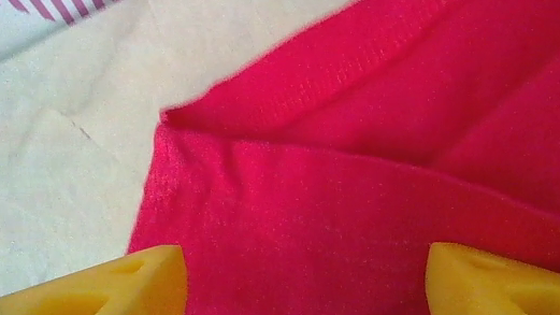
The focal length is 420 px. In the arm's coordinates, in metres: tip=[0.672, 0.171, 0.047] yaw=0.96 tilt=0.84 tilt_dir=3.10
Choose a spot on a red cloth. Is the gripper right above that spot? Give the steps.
Red cloth: pixel (467, 108)
Going straight down, the gripper lands at: (336, 258)
Error right in the image ≈ 0.033 m
Error up in the image ≈ 0.035 m
Image right, in the arm's axes = (cos(yaw), sin(yaw)) = (cos(0.96), sin(0.96)) = (0.574, 0.819)
Image up, in the arm's axes = (-sin(yaw), cos(yaw)) = (-0.819, 0.574)
Move = error right · image right + error up · image up = 0.033 · (0.574, 0.819) + 0.035 · (-0.819, 0.574) = (-0.010, 0.047) m
Target = tip + move = (0.672, 0.171) + (-0.010, 0.047) = (0.662, 0.218) m
Distance to move = √((-0.010)² + 0.047²) = 0.048 m
Lined up (within 0.02 m)? 0.048 ≥ 0.02, so no
